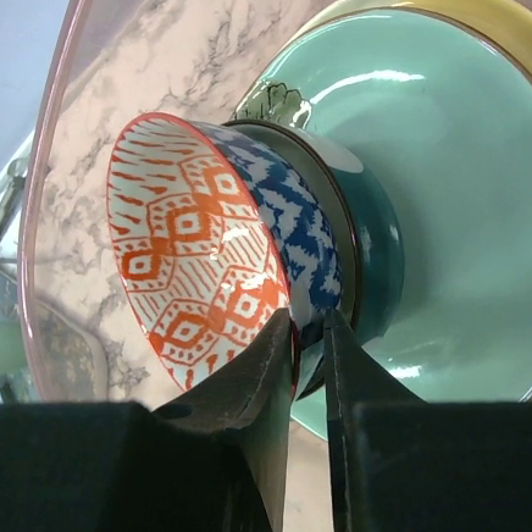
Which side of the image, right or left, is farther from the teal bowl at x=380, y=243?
left
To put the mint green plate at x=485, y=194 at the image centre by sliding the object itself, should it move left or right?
left
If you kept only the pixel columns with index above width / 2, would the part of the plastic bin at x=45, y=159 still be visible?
no
